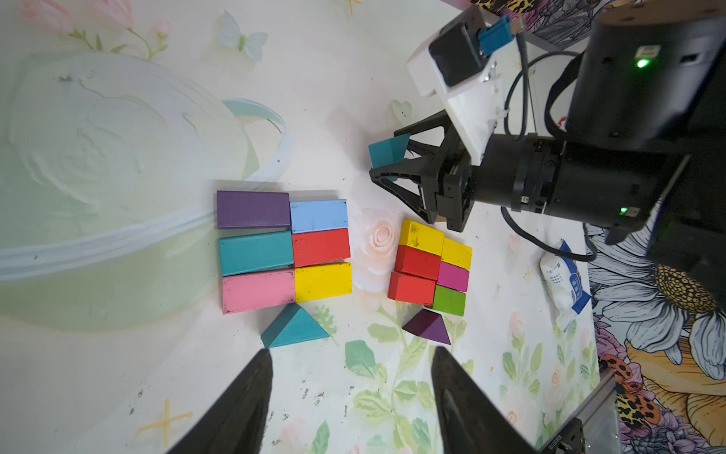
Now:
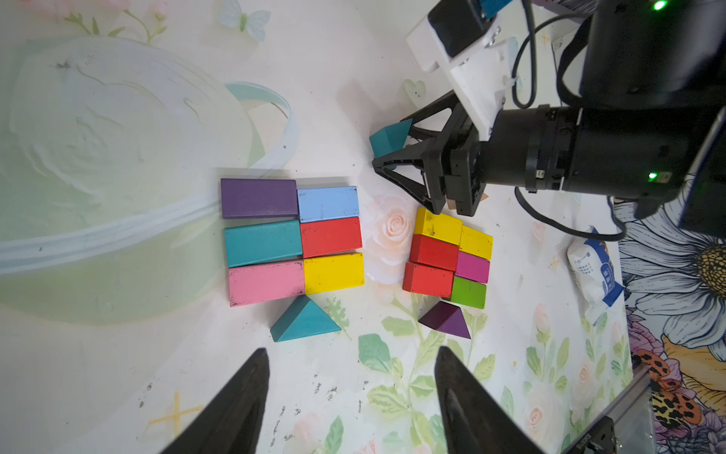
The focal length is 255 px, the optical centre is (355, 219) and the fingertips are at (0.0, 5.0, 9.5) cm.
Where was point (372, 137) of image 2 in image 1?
[371, 148]
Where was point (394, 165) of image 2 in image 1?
[391, 176]
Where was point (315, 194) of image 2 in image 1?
[307, 207]
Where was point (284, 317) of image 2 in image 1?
[274, 324]
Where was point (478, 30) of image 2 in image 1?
[476, 66]
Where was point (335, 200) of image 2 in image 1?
[326, 212]
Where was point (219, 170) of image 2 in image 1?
[215, 182]
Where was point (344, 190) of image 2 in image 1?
[334, 203]
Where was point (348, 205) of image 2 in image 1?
[338, 217]
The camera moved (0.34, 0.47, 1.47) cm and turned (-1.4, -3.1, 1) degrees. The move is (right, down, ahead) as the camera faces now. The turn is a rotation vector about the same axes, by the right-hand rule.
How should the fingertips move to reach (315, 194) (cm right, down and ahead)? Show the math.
Match in image 1: (307, 207)
Lens distortion: small
Without the rotation = (307, 207) rotated by (1.4, 3.1, -1) degrees = (321, 202)
Parallax in y = 202 − 194 = 8 px, too small to triangulate
Depth ≈ 23.4 cm
Right of the camera = (x − centre x) × depth ÷ focal length = (315 − 355) × 23.4 ÷ 255 = -3.7 cm
Down from the camera = (y − centre y) × depth ÷ focal length = (194 − 219) × 23.4 ÷ 255 = -2.3 cm
From the fingertips = (right, down, depth) − fingertips = (-3.7, -2.3, 23.4) − (0.0, 5.0, 9.5) = (-3.7, -7.3, 13.9) cm
Between the fingers? no
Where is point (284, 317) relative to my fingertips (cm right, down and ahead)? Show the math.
Match in image 1: (274, 324)
Lens distortion: small
Without the rotation = (274, 324) rotated by (1.4, 3.1, -1) degrees = (291, 316)
Parallax in x = 291 − 284 = 7 px, too small to triangulate
Depth ≈ 22.2 cm
Right of the camera ≈ -6.2 cm
Down from the camera ≈ 8.0 cm
From the fingertips = (right, down, depth) − fingertips = (-6.2, 8.0, 22.2) − (0.0, 5.0, 9.5) = (-6.2, 3.0, 12.7) cm
Between the fingers? no
